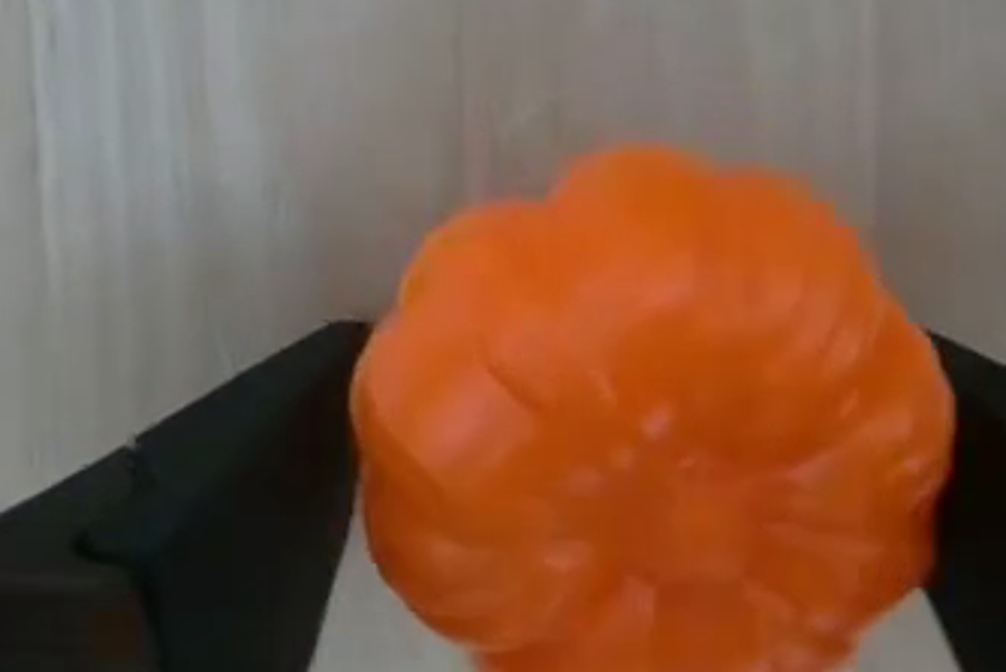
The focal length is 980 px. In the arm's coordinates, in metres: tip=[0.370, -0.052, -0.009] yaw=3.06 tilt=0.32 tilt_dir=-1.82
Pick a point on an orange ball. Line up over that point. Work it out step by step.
Orange ball: at (649, 438)
Where the gripper would land: (619, 368)
Error right in the image ~ -0.003 m
Error up in the image ~ 0.003 m
Image right, in the arm's axes = (cos(yaw), sin(yaw)) = (cos(3.06), sin(3.06)) = (-0.997, 0.082)
Image up, in the arm's axes = (-sin(yaw), cos(yaw)) = (-0.082, -0.997)
Move = error right * image right + error up * image up = -0.003 * (-0.997, 0.082) + 0.003 * (-0.082, -0.997) = (0.003, -0.003) m
Goal = tip + move = (0.370, -0.052) + (0.003, -0.003) = (0.373, -0.055) m
Length of the move = sqrt(0.003**2 + (-0.003)**2) = 0.004 m
Already lined up (within 0.02 m)? 0.004 < 0.02, so yes
